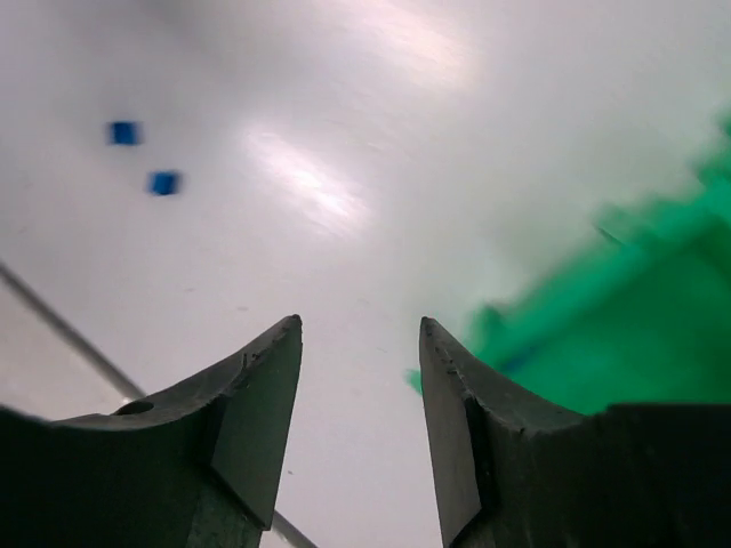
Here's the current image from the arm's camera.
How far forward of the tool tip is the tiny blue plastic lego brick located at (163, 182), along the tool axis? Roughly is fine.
6 inches more.
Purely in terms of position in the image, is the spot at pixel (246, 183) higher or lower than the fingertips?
In the image, the spot at pixel (246, 183) appears higher than the fingertips.
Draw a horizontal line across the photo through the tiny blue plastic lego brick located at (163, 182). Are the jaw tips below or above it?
In the photo, the jaw tips are below the tiny blue plastic lego brick located at (163, 182).
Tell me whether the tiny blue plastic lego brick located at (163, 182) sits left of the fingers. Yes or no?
yes
